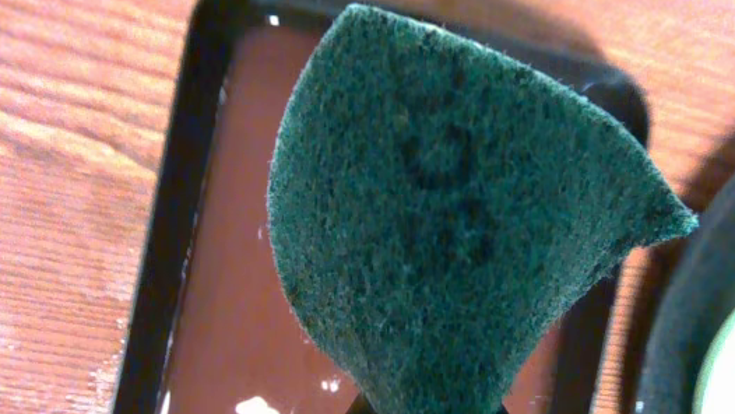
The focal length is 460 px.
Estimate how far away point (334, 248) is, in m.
0.067
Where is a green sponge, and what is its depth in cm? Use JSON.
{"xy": [468, 193], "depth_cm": 6.4}
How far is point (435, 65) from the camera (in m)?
0.064
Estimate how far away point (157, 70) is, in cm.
20.1
